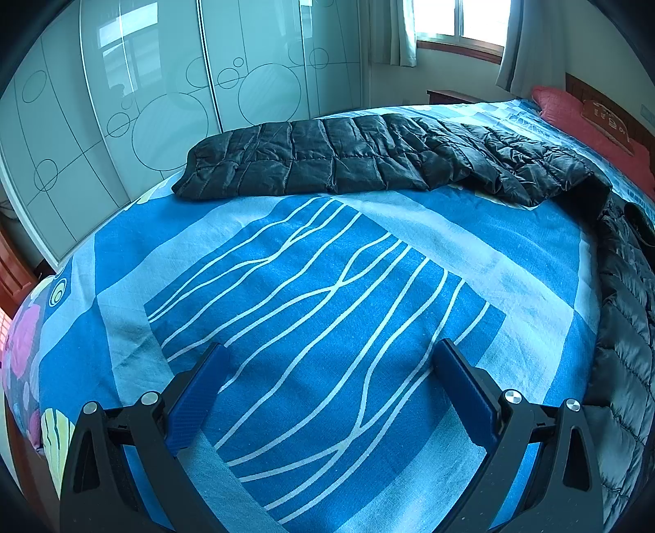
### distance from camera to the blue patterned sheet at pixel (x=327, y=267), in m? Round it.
0.15 metres

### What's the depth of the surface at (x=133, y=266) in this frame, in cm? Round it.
16 centimetres

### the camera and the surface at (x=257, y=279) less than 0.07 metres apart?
no

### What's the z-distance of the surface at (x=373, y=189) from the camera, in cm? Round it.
20 centimetres

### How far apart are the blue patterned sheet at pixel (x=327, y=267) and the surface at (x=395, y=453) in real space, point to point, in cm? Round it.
11 centimetres

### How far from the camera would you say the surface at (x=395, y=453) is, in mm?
79 millimetres

